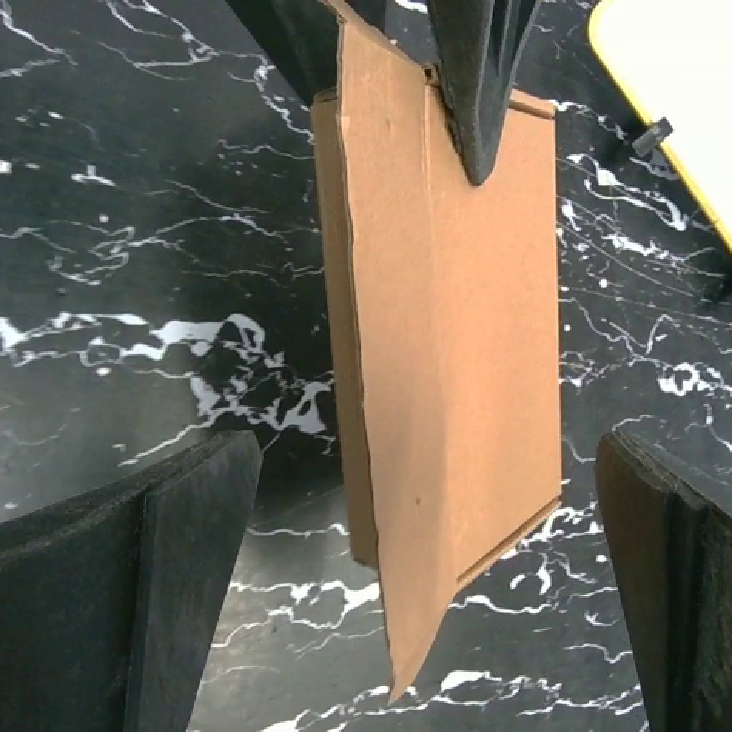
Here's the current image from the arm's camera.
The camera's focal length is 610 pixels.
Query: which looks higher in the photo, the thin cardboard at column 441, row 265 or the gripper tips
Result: the thin cardboard at column 441, row 265
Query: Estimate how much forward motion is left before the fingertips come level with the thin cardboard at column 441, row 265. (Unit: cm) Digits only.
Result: 7.0
